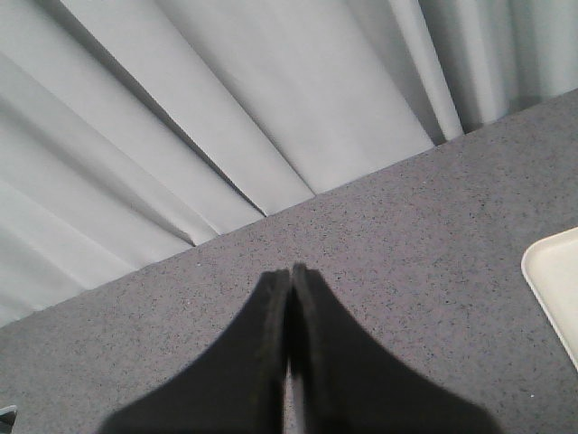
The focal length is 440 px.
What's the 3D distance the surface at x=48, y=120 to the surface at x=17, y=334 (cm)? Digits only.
48.1
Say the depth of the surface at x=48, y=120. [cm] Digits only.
58.6
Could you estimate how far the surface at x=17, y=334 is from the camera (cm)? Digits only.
84.1
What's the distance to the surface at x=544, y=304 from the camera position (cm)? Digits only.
43.6
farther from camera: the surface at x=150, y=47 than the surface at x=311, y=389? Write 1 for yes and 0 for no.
1
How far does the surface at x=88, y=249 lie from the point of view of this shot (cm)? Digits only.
73.4
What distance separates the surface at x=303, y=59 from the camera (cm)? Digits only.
53.5
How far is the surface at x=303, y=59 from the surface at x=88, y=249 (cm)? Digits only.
47.3
